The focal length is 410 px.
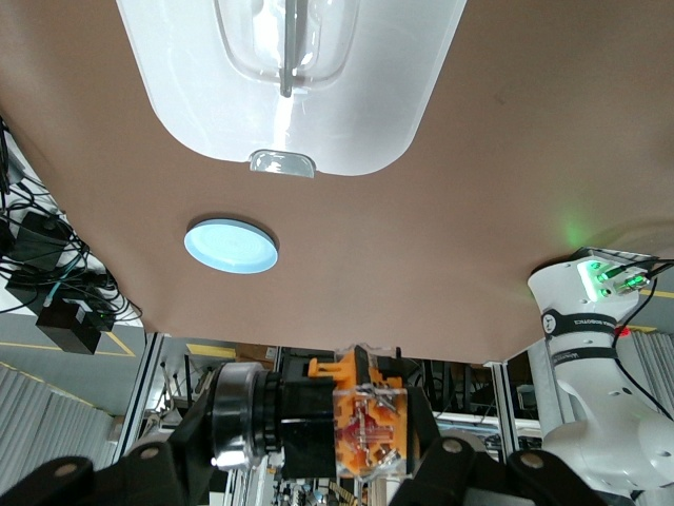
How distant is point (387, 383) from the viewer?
0.136m

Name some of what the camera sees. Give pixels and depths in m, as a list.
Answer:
- switch (348,420): 0.129 m

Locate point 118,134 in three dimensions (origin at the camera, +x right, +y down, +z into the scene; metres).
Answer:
(-0.323, -0.176, 0.591)

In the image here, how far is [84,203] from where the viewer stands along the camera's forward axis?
74.4cm

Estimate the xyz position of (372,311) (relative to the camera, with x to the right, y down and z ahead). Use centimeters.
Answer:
(8.7, 15.1, 108.5)

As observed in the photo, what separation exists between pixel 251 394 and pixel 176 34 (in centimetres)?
28.4

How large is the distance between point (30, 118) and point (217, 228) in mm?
323

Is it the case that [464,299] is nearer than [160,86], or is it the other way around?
[160,86]

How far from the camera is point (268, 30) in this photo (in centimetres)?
30.0

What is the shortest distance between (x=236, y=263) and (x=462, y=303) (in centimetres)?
55.5

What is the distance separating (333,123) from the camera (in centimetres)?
36.0

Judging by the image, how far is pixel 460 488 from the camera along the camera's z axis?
92 millimetres

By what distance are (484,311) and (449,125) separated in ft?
2.093

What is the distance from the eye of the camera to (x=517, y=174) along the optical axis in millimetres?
620

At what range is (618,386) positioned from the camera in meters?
0.661

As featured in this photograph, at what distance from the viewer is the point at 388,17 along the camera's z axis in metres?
0.280

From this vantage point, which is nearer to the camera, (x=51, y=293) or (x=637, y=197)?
(x=637, y=197)
